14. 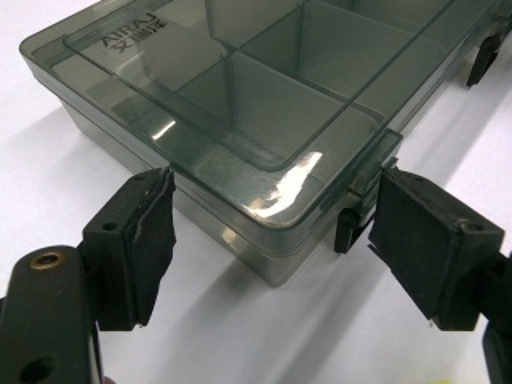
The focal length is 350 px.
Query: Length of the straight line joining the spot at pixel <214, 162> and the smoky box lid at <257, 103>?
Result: 2.8cm
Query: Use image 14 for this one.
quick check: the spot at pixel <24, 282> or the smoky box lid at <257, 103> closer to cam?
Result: the spot at pixel <24, 282>
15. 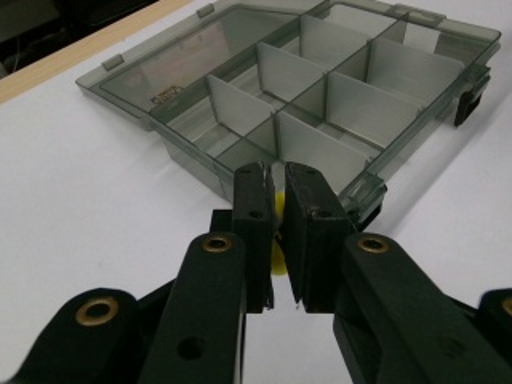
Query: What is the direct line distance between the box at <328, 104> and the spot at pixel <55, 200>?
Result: 19.8cm
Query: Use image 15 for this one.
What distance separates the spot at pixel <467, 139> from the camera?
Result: 22.5cm
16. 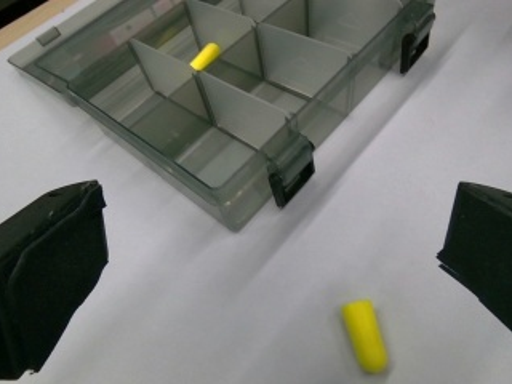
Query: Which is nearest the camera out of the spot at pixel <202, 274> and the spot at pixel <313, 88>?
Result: the spot at pixel <202, 274>
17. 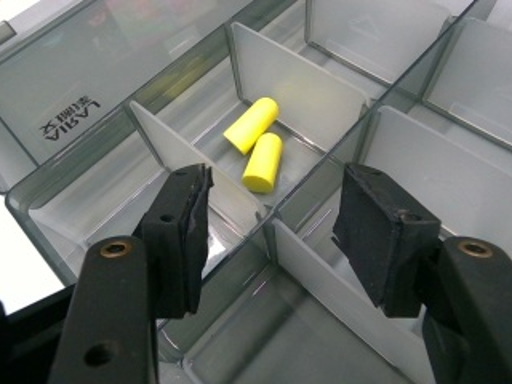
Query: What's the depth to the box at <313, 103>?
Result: 12.7cm
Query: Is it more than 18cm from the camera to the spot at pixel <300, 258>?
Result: no
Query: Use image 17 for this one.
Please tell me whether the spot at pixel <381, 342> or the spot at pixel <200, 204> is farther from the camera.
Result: the spot at pixel <381, 342>
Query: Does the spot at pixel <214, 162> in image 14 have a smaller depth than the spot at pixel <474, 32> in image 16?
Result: yes
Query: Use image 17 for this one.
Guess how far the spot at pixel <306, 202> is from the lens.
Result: 11.2cm
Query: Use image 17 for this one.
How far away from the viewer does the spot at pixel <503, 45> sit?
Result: 11.5cm
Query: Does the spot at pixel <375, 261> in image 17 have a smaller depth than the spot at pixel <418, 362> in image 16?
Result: yes
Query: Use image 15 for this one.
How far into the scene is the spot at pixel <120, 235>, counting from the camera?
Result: 21.0cm
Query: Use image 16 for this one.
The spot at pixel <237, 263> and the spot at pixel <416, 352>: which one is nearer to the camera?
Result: the spot at pixel <416, 352>
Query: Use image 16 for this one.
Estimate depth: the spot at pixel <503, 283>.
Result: 7.4cm
